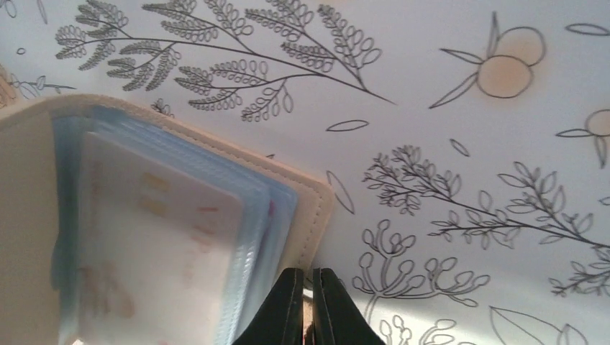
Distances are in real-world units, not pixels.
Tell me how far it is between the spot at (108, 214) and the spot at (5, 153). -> Around 1.2 inches
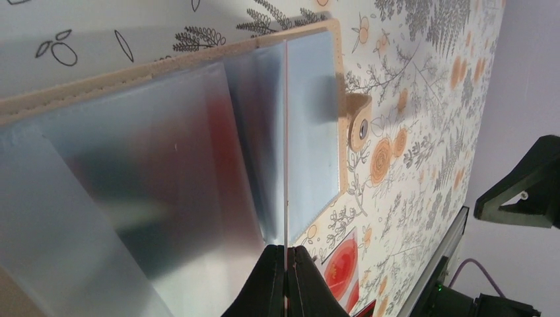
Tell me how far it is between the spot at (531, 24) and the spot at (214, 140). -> Around 28.4 inches
